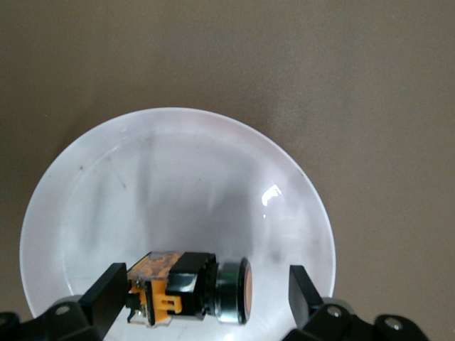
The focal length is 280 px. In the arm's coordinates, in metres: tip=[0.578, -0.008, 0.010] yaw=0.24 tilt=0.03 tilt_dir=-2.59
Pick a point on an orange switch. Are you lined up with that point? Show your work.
Orange switch: pixel (193, 288)
Spot straight below the gripper: (211, 271)
Offset right in the image: about -0.007 m
Offset up in the image: about 0.004 m
Image right, in the arm's axes = (cos(yaw), sin(yaw)) = (cos(0.24), sin(0.24)) = (0.971, 0.238)
Image up, in the arm's axes = (-sin(yaw), cos(yaw)) = (-0.238, 0.971)
Move = offset right * image right + offset up * image up = -0.007 * (0.971, 0.238) + 0.004 * (-0.238, 0.971) = (-0.008, 0.002) m
Goal = tip + move = (0.578, -0.008) + (-0.008, 0.002) = (0.570, -0.006) m
Distance to move = sqrt((-0.008)^2 + 0.002^2) = 0.008 m
Lined up (within 0.02 m)? 0.008 < 0.02, so yes
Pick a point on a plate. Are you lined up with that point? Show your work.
Plate: pixel (178, 185)
Spot straight below the gripper: (211, 271)
Offset right in the image: about -0.020 m
Offset up in the image: about 0.050 m
Image right, in the arm's axes = (cos(yaw), sin(yaw)) = (cos(0.24), sin(0.24)) = (0.971, 0.238)
Image up, in the arm's axes = (-sin(yaw), cos(yaw)) = (-0.238, 0.971)
Move = offset right * image right + offset up * image up = -0.020 * (0.971, 0.238) + 0.050 * (-0.238, 0.971) = (-0.031, 0.044) m
Goal = tip + move = (0.578, -0.008) + (-0.031, 0.044) = (0.547, 0.036) m
Distance to move = sqrt((-0.031)^2 + 0.044^2) = 0.054 m
Lined up (within 0.02 m)? 0.054 >= 0.02, so no
